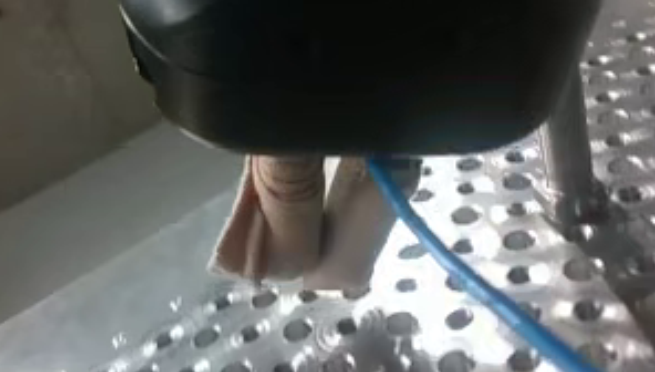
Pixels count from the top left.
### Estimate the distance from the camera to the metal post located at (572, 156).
Roughly 0.176 meters

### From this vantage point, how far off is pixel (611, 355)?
Roughly 0.142 meters

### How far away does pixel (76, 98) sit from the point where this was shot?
Roughly 2.222 meters

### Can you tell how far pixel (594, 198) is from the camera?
Roughly 0.181 meters

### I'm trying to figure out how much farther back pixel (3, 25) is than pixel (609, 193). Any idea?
Roughly 1.839 meters

